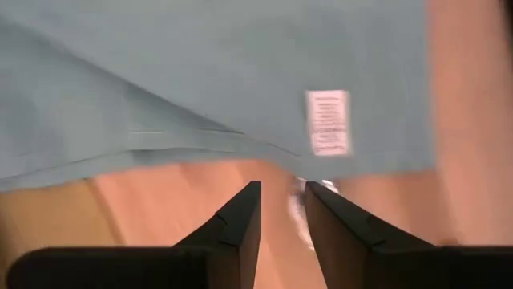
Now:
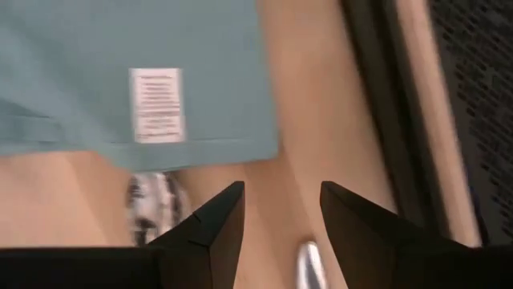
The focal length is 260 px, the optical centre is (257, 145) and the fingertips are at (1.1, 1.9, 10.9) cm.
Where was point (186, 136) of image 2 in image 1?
[352, 149]
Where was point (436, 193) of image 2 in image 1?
out of view
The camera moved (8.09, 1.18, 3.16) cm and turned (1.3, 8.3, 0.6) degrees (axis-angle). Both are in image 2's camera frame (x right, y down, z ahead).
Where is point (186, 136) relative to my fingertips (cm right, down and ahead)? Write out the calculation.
Same point in image 1: (352, 149)
Lens distortion: small
With the camera's turn undone = (352, 149) rotated by (-1.3, -8.3, -0.6) degrees = (311, 154)
Disparity in x = 311 - 186 = 125 px
Pixels from centre = 311 - 257 = 54 px
Depth = (focal length · move right - pixels from centre · move ahead) / disparity = (260 · 8.09 - 54 · 3.16) / 125 = (2103.4 - 170.64) / 125 = 1932.76 / 125 = 15.5 cm
Right of the camera = (x - centre x) · depth / focal length = (186 - 257) · 15.5 / 260 = -4.2 cm
Down from the camera = (y - centre y) · depth / focal length = (136 - 145) · 15.5 / 260 = -0.5 cm
From the fingertips = (right, down, depth) - fingertips = (-4.2, -0.5, 15.5) - (1.1, 1.9, 10.9) = (-5.3, -2.4, 4.6) cm
If I closed now, would that point be between the fingertips? no
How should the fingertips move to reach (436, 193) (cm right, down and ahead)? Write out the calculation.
Same point in image 1: out of view, so can't triangulate
Depth ≈ 14.6 cm
Right of the camera = (x - centre x) · depth / focal length = (436 - 257) · 14.6 / 260 = 10.1 cm
Down from the camera = (y - centre y) · depth / focal length = (193 - 145) · 14.6 / 260 = 2.7 cm
From the fingertips = (right, down, depth) - fingertips = (10.1, 2.7, 14.6) - (1.1, 1.9, 10.9) = (9.0, 0.8, 3.7) cm
If I closed now, would that point be between the fingertips? no
